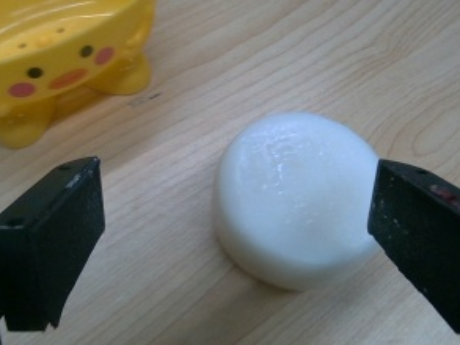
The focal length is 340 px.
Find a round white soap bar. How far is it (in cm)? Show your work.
Location: (294, 187)
Edge pixels: (293, 289), (297, 113)
Size in pixels = √((297 - 293)² + (289 - 113)²) = 176 px
Physical size ≈ 6.5 cm
Depth = focal length · physical size / size in pixels = 340 · 6.5 / 176 = 12.6 cm
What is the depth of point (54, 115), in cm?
17.9
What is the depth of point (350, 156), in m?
0.124
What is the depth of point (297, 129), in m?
0.129
